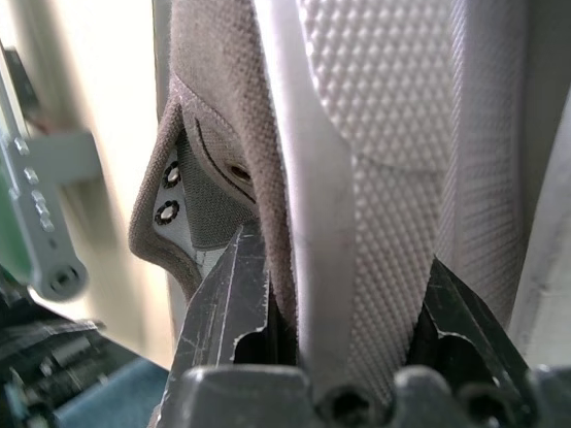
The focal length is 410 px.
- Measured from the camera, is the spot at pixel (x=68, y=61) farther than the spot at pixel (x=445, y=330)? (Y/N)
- Y
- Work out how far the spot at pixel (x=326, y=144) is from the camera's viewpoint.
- about 52 mm
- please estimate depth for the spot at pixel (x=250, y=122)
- about 59 mm
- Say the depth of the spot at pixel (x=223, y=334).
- about 59 mm
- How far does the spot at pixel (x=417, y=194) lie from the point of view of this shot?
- about 54 mm
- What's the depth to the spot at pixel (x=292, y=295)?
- about 61 mm
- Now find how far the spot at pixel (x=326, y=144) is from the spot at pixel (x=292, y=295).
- about 24 mm
